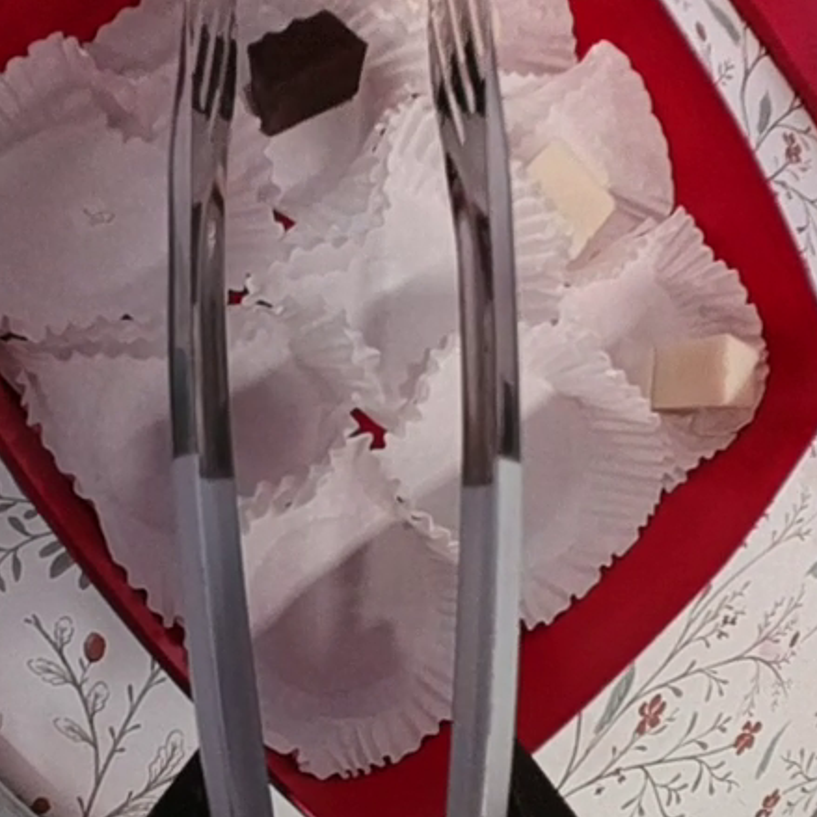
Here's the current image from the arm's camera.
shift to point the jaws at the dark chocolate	Left by 1.3 centimeters; up by 10.7 centimeters.
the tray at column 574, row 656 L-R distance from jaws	Right by 5.0 centimeters.
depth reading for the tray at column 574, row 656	13.6 centimeters.
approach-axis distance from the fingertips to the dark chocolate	9.0 centimeters.
